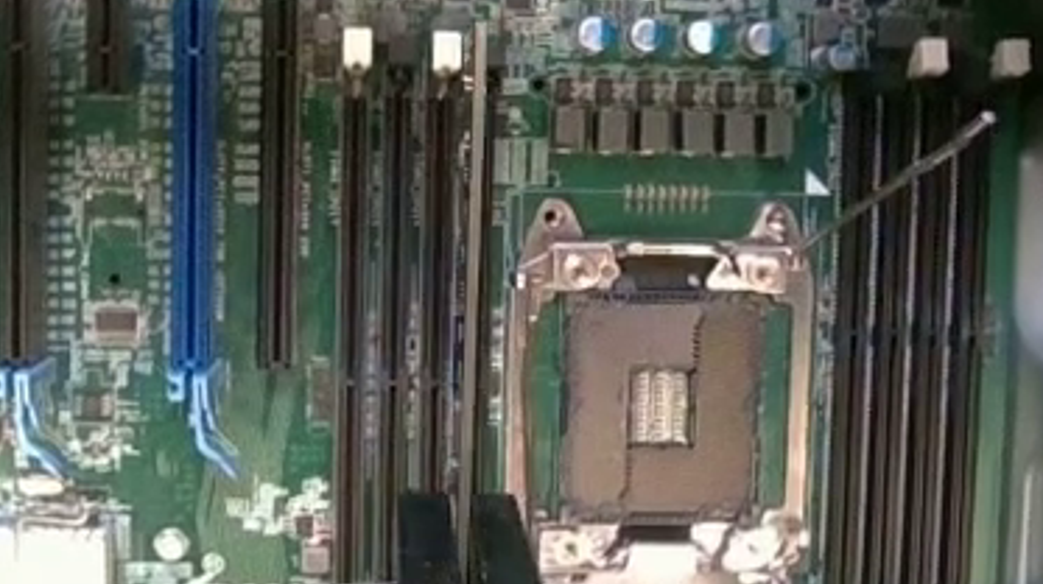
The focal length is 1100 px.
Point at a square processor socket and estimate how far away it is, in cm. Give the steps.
Pixel: (664, 370)
Edges: (657, 518), (666, 300)
Size in pixels = √((666 − 657)² + (518 − 300)²) = 218 px
Physical size ≈ 5.5 cm
Distance = focal length × physical size / size in pixels = 1100 × 5.5 / 218 = 27.8 cm
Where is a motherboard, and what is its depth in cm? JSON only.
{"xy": [202, 183], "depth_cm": 26.1}
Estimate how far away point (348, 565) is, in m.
0.27
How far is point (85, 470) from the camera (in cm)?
27.0
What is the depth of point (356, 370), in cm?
26.9
